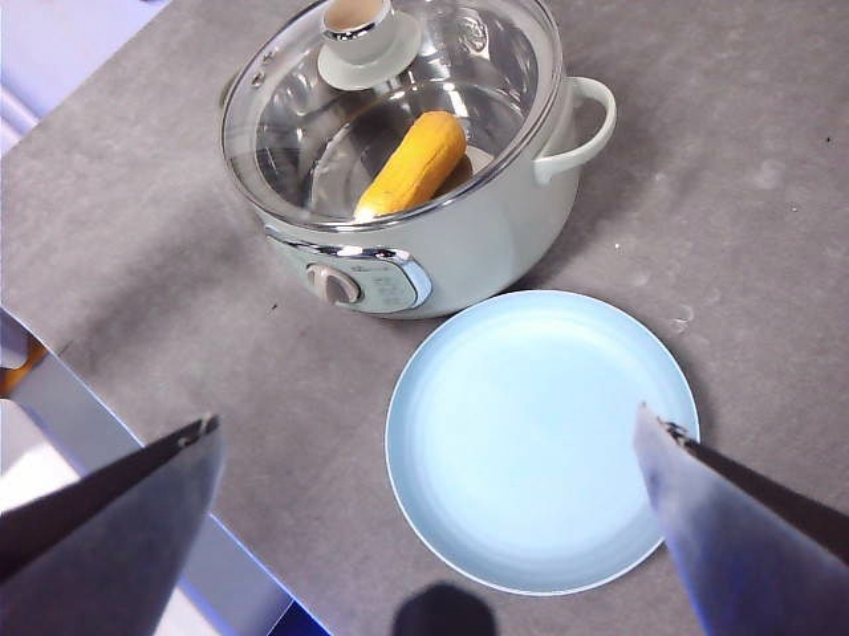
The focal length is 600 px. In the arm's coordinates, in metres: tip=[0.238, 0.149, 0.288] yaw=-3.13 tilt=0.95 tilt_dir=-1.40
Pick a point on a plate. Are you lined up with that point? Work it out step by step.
Plate: at (552, 482)
Where the gripper would land if lowered straight down: (529, 596)
Gap right in the image ≈ 0.021 m
Gap up in the image ≈ 0.065 m
Image right, in the arm's axes = (cos(yaw), sin(yaw)) = (cos(-3.13), sin(-3.13)) = (-1.000, -0.012)
Image up, in the arm's axes = (-sin(yaw), cos(yaw)) = (0.012, -1.000)
Move = gap right × image right + gap up × image up = 0.021 × (-1.000, -0.012) + 0.065 × (0.012, -1.000) = (-0.020, -0.065) m
Target = tip + move = (0.238, 0.149) + (-0.020, -0.065) = (0.218, 0.084) m
Distance to move = √((-0.020)² + (-0.065)²) = 0.068 m
Lined up (within 0.02 m)? 0.068 ≥ 0.02, so no
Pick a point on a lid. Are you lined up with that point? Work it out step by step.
Lid: at (305, 142)
Where the gripper would land if lowered straight down: (529, 596)
Gap right in the image ≈ -0.147 m
Gap up in the image ≈ 0.329 m
Image right, in the arm's axes = (cos(yaw), sin(yaw)) = (cos(-3.13), sin(-3.13)) = (-1.000, -0.012)
Image up, in the arm's axes = (-sin(yaw), cos(yaw)) = (0.012, -1.000)
Move = gap right × image right + gap up × image up = -0.147 × (-1.000, -0.012) + 0.329 × (0.012, -1.000) = (0.151, -0.327) m
Target = tip + move = (0.238, 0.149) + (0.151, -0.327) = (0.389, -0.178) m
Distance to move = √(0.151² + (-0.327)²) = 0.360 m
Lined up (within 0.02 m)? 0.360 ≥ 0.02, so no
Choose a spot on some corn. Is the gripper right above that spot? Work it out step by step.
Corn: at (431, 149)
Where the gripper would land if lowered straight down: (529, 596)
Gap right in the image ≈ -0.041 m
Gap up in the image ≈ 0.290 m
Image right, in the arm's axes = (cos(yaw), sin(yaw)) = (cos(-3.13), sin(-3.13)) = (-1.000, -0.012)
Image up, in the arm's axes = (-sin(yaw), cos(yaw)) = (0.012, -1.000)
Move = gap right × image right + gap up × image up = -0.041 × (-1.000, -0.012) + 0.290 × (0.012, -1.000) = (0.044, -0.290) m
Target = tip + move = (0.238, 0.149) + (0.044, -0.290) = (0.282, -0.141) m
Distance to move = √(0.044² + (-0.290)²) = 0.293 m
Lined up (within 0.02 m)? 0.293 ≥ 0.02, so no
